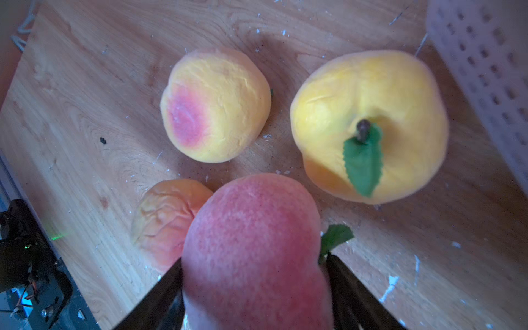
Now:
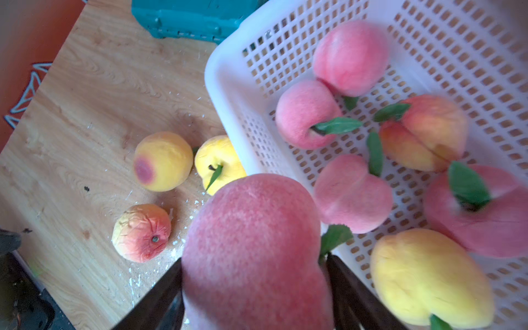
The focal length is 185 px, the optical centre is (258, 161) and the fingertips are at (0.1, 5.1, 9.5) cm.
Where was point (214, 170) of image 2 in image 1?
[352, 128]
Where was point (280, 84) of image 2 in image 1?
out of view
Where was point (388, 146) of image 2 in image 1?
out of view
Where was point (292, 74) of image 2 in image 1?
out of view
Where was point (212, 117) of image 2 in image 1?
[303, 36]
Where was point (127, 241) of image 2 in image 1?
[155, 248]
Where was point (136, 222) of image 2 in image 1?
[169, 214]
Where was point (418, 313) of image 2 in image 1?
out of view
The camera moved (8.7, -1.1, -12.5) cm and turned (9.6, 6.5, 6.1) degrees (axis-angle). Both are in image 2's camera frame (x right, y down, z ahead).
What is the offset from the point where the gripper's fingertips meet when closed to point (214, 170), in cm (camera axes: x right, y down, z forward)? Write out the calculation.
Match in image 1: (352, 128)
Lens distortion: small
Corrected for the turn = (352, 128) rotated by (-9.6, -6.5, -6.1) degrees = (323, 152)
Shift in x = 323 − 214 = 109 px
Pixels from centre = 323 − 258 = 65 px
Depth = (focal length × move right − pixels from centre × move ahead) / shift = (185 × 8.7 − 65 × (-12.5)) / 109 = (1609.5 − (-812.5)) / 109 = 2422 / 109 = 22.2 cm
Right of the camera = (x − centre x) × depth / focal length = (214 − 258) × 22.2 / 185 = -5.3 cm
Down from the camera = (y − centre y) × depth / focal length = (170 − 161) × 22.2 / 185 = 1.1 cm
Offset = (right, down, depth) − fingertips = (-5.3, 1.1, 22.2) − (0.1, 5.1, 9.5) = (-5.4, -4.0, 12.7) cm
Would closing now pinch that exact spot? no
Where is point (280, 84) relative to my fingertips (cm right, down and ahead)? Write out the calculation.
Match in image 1: out of view, so can't triangulate
Depth by eye ≈ 26.4 cm
Right of the camera ≈ 3.2 cm
Down from the camera ≈ -10.2 cm
Offset = (right, down, depth) − fingertips = (3.2, -10.2, 26.4) − (0.1, 5.1, 9.5) = (3.1, -15.3, 16.9) cm
Would closing now pinch that exact spot? no
